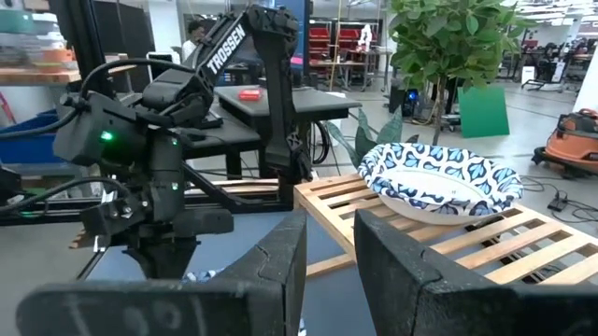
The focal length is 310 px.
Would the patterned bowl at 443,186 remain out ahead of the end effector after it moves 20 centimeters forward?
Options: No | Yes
Yes
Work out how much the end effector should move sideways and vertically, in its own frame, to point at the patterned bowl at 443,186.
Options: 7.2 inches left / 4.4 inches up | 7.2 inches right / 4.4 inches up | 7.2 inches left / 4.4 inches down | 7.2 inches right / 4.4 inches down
7.2 inches right / 4.4 inches down
